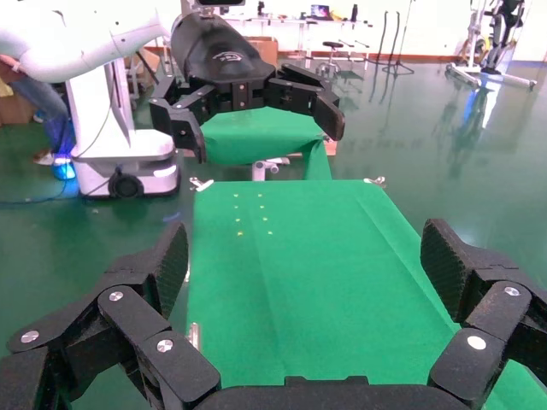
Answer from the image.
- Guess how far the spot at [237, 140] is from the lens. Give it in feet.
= 5.4
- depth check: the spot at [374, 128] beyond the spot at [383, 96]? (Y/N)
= N
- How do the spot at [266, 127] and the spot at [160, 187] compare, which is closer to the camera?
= spot at [266, 127]
